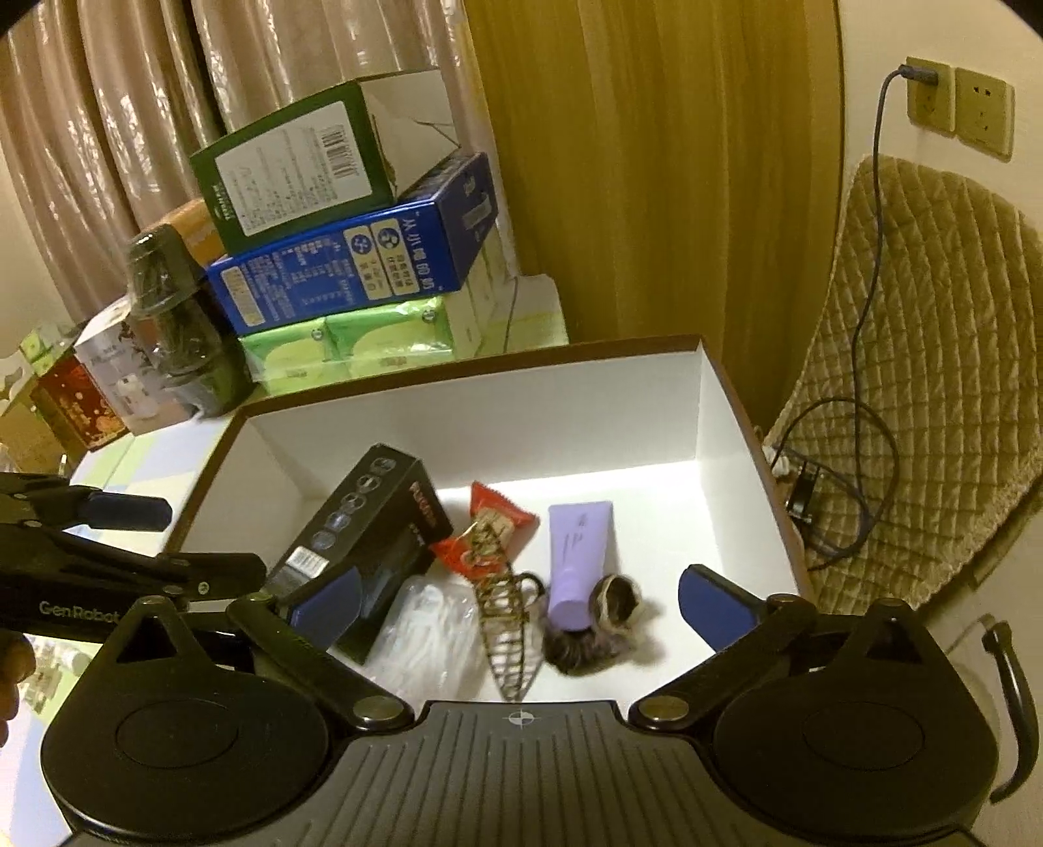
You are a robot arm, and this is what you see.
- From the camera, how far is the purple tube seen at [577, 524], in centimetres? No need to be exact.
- Roughly 32 cm from the viewpoint.
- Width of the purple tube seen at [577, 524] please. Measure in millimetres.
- Close to 32 mm.
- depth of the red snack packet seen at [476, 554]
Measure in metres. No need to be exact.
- Maybe 0.32 m.
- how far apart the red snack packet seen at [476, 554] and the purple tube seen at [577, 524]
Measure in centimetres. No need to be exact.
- Roughly 7 cm.
